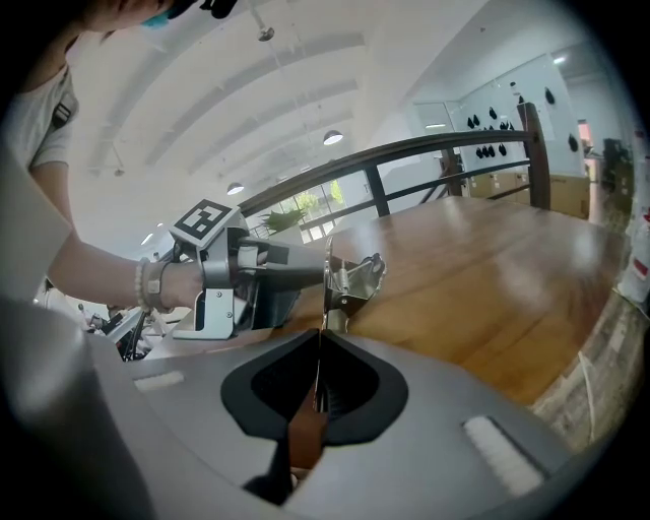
What is the distance between the camera and point (x=289, y=233)? Give it in centimeters. Roughly is fine. Answer in a sentence. The z-distance from the camera to point (x=289, y=233) is 44 centimeters.
What is the distance between the camera and point (x=288, y=215)? Give it in centimeters. Roughly is fine. Answer in a sentence. The z-distance from the camera to point (x=288, y=215) is 44 centimeters.
What is the distance between the camera and point (x=408, y=161)? Give it in centimeters. Roughly is fine. Answer in a sentence. The z-distance from the camera to point (x=408, y=161) is 278 centimeters.
What is the distance between the camera and point (x=387, y=273)? Give it in centimeters. Roughly is fine. Answer in a sentence. The z-distance from the camera to point (x=387, y=273) is 22 centimeters.
What is the distance between the camera and point (x=224, y=303)? Give it in centimeters. Roughly is fine. Answer in a sentence. The z-distance from the camera to point (x=224, y=303) is 13 centimeters.
What is the distance between the camera and point (x=404, y=179)? Give it in centimeters. Roughly is fine. Answer in a sentence. The z-distance from the camera to point (x=404, y=179) is 190 centimeters.
